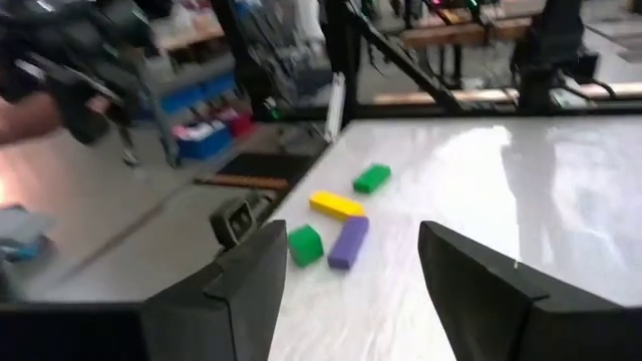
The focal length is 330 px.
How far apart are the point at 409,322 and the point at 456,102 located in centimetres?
50.0

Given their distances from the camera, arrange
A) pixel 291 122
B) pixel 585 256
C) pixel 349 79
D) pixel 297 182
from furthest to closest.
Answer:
pixel 291 122
pixel 349 79
pixel 297 182
pixel 585 256

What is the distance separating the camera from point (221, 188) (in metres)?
2.728

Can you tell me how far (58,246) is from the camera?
8.043 ft

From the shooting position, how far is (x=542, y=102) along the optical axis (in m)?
0.586

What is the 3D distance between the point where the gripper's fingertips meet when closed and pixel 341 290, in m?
0.242

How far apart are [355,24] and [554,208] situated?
489 millimetres

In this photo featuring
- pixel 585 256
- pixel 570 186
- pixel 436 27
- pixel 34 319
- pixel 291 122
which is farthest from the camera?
pixel 436 27

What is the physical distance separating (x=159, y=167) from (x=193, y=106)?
718mm

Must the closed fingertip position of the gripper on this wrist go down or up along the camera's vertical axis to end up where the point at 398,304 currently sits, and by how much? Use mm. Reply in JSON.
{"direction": "down", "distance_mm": 93}

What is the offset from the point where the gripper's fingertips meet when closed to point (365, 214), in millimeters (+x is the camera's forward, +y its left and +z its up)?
(327, -47, -22)

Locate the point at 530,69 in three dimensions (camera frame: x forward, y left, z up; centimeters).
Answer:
(57.2, -36.1, 19.6)

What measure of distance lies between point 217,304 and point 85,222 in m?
3.256

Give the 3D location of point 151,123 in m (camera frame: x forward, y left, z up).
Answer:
(3.547, 1.811, 0.633)

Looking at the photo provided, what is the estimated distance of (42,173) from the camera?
12.805ft

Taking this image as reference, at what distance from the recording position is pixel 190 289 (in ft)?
0.208

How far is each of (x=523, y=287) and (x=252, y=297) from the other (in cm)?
5.4

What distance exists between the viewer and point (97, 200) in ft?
9.890

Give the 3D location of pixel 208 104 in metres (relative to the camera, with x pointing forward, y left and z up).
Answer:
(3.607, 1.227, 0.848)

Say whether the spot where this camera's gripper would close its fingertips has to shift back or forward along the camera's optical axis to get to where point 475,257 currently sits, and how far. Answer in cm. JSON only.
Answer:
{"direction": "back", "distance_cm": 3.1}

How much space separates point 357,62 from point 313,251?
48.7cm

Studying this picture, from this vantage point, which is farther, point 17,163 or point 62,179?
point 17,163

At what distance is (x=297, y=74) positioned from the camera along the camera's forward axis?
102.99 inches

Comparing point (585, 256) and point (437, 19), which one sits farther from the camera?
point (437, 19)

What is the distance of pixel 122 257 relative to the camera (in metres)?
2.173

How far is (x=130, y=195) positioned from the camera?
296.3cm

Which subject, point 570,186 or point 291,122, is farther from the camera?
point 291,122
